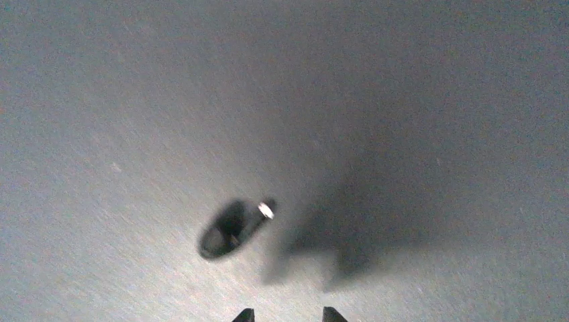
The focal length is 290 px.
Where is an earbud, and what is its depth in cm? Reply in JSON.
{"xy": [231, 227], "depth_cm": 12.1}
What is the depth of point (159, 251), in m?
0.13
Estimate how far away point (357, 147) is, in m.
0.11
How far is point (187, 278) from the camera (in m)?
0.13
